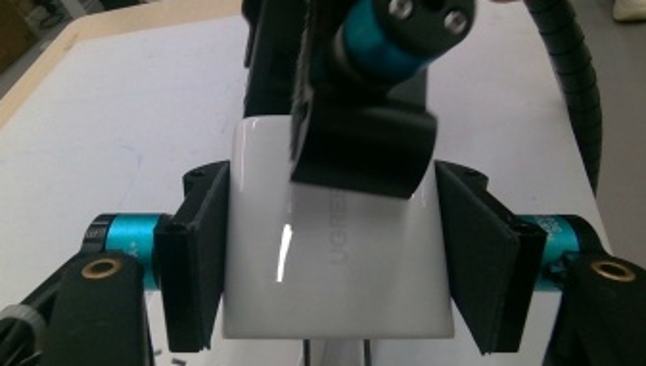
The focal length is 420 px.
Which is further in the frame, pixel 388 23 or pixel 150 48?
pixel 150 48

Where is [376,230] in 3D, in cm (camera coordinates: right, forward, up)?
(1.2, 9.3, -1.1)

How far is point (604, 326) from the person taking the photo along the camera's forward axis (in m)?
0.061

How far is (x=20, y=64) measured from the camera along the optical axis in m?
2.121

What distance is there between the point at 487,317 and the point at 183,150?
0.285 m

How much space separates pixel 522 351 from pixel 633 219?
2.732 ft

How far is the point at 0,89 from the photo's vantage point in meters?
1.982

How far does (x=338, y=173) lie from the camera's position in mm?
84

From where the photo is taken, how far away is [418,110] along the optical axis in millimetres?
81

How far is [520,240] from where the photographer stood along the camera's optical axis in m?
0.072

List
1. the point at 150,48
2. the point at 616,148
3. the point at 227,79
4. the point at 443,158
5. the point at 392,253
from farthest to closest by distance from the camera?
the point at 616,148, the point at 150,48, the point at 227,79, the point at 443,158, the point at 392,253

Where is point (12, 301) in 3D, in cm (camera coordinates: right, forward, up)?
(-20.8, 26.1, -7.9)

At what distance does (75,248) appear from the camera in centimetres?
28.0

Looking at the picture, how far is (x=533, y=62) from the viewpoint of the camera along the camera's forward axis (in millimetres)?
305

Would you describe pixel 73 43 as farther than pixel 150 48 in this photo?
Yes

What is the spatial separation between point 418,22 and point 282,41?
79 millimetres

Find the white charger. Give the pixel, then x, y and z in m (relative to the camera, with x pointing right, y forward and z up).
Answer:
(338, 255), at (0.003, 0.091, -0.016)

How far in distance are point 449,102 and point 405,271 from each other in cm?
22.9
